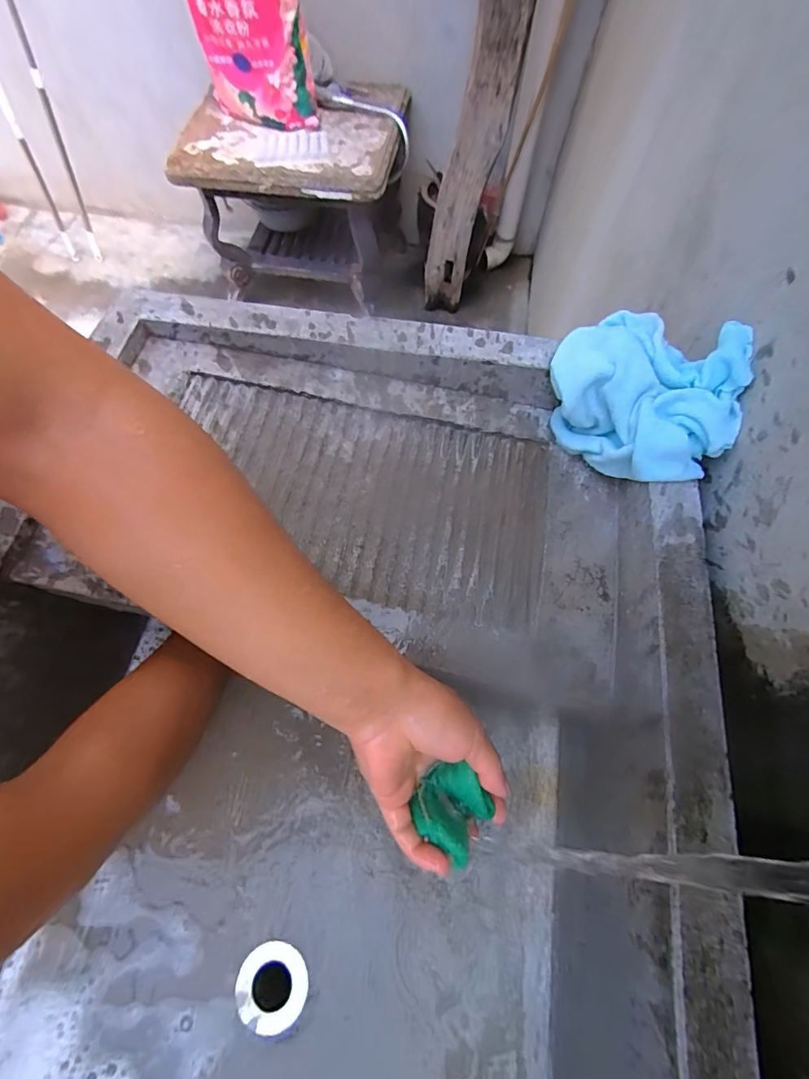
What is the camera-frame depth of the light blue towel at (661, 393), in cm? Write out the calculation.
Edge pixels: (549, 377), (753, 377)
True size across the view: about 16.5 cm
Size in pixels = 753 - 549 = 204 px
Focal length: about 460 px
Distance from the camera = focal length * true size / size in pixels = 460 * 16.5 / 204 = 37.2 cm
